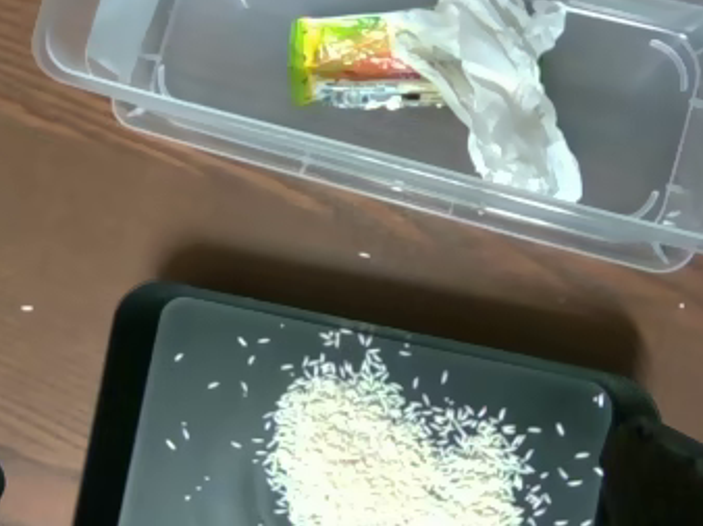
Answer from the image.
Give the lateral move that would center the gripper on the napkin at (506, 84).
Right 10.1 centimeters
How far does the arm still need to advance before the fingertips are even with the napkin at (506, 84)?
Approx. 24.4 centimeters
